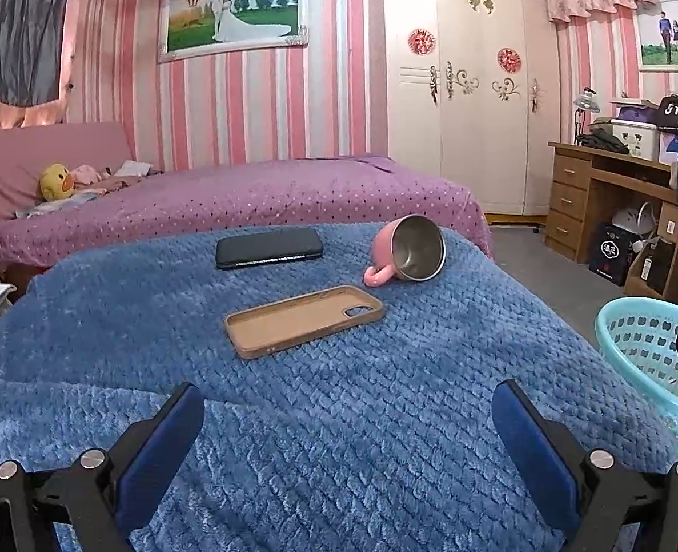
**Where in the image can you see the tan phone case? If something is missing from the image, reply unknown.**
<303, 320>

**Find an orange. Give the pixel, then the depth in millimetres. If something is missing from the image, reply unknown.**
unknown

**What's the distance to the tipped pink mug from the camera position? If something is missing from the image, reply unknown.**
about 454 millimetres

**How far is the purple bed at <243, 202> from me, looking through this camera? If something is missing from the image, reply unknown.**
about 1110 millimetres

**Figure out whether the black phone or the spot at <460, 495> is nearer the camera. If something is missing from the image, reply unknown.**
the spot at <460, 495>

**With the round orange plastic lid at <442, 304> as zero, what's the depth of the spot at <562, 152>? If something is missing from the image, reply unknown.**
unknown

